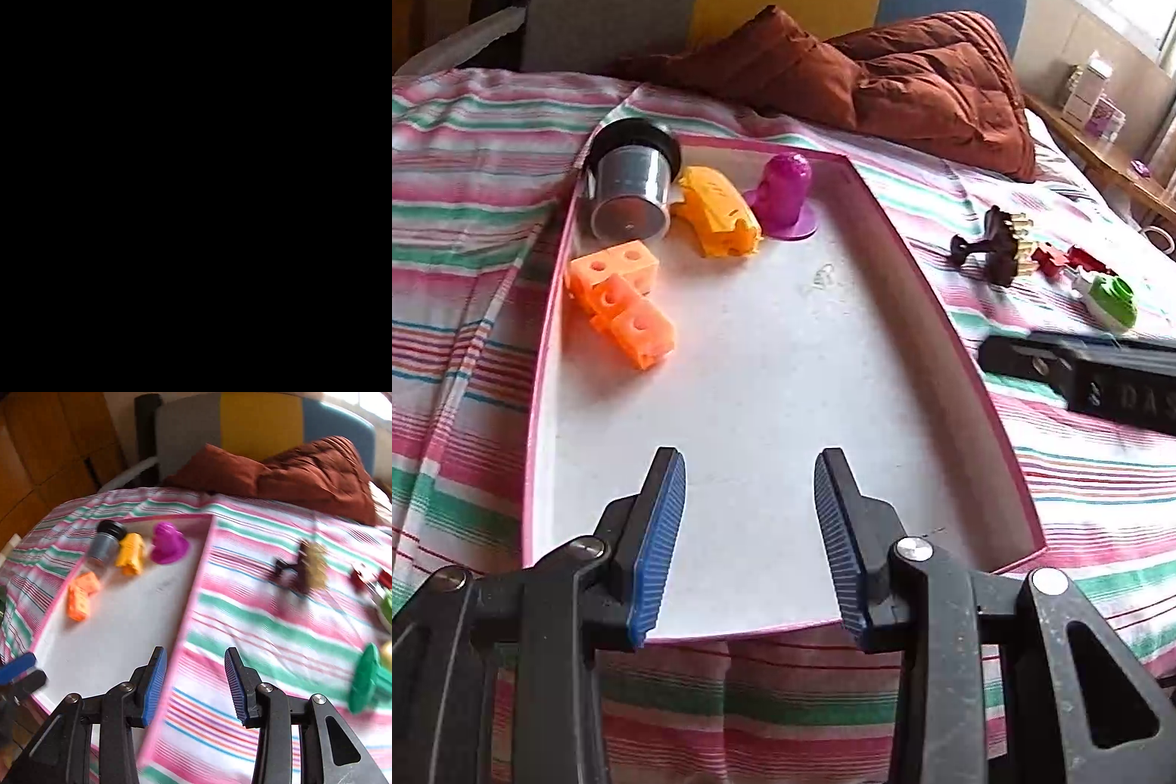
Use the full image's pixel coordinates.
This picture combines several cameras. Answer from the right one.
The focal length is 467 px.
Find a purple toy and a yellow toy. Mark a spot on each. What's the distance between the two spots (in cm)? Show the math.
Purple toy: at (787, 196), depth: about 28.3 cm
Yellow toy: at (720, 213), depth: about 25.3 cm
Offset across the image: about 4.5 cm
Depth offset = 28.3 - 25.3 = 3.0 cm
Straight-line distance = sqrt(offset across the image^2 + depth offset^2) = sqrt(4.5^2 + 3.0^2) = 5.4 cm
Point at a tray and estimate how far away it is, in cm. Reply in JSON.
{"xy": [783, 414], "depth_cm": 20.3}
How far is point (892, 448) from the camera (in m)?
0.201
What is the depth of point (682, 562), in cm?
15.1
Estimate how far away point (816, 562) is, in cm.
16.0
